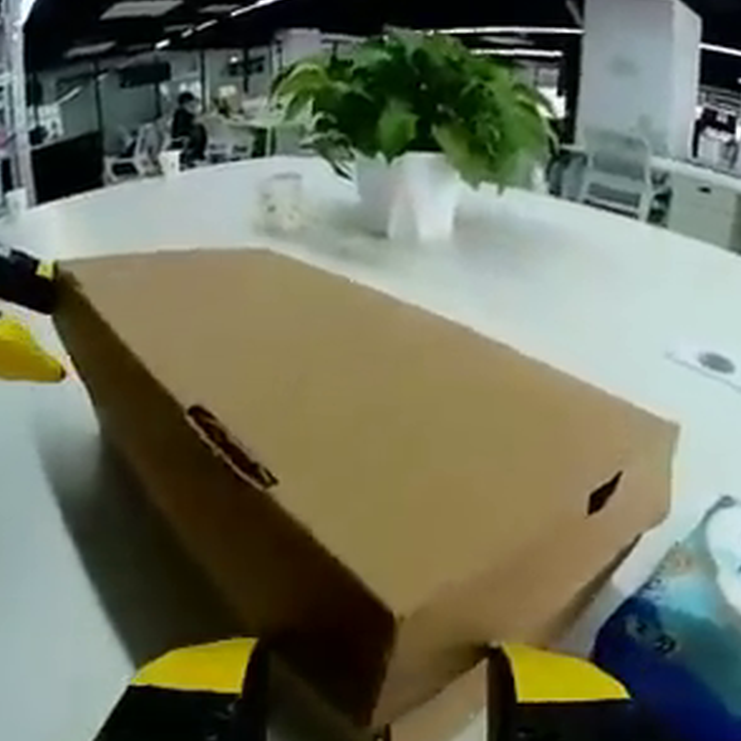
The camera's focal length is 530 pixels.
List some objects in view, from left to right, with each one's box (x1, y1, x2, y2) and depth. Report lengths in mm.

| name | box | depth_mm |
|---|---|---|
| glass cup | [260, 174, 305, 234] | 737 |
| green potted plant | [275, 30, 552, 239] | 551 |
| gray mesh chair | [577, 129, 655, 222] | 2843 |

